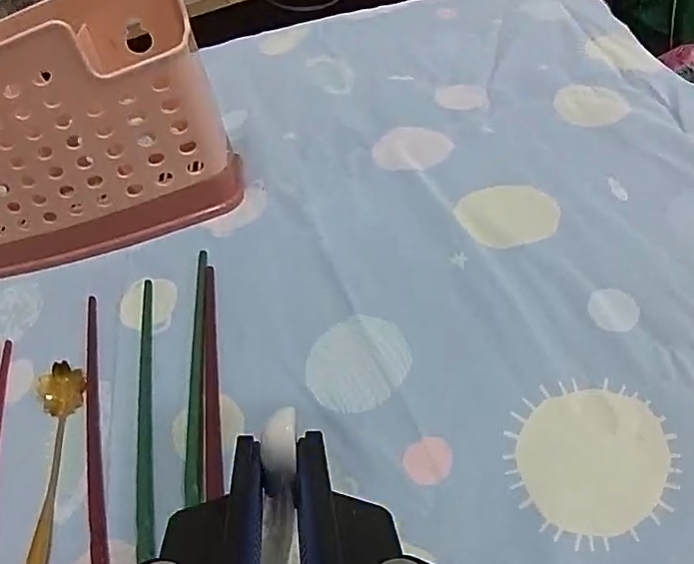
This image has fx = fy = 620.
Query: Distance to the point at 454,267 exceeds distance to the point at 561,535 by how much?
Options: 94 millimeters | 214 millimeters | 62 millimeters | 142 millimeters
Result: 94 millimeters
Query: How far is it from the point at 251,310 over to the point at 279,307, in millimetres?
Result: 14 millimeters
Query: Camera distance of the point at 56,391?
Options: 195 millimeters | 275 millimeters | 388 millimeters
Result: 275 millimeters
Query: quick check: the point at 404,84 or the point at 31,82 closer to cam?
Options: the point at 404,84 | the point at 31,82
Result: the point at 31,82
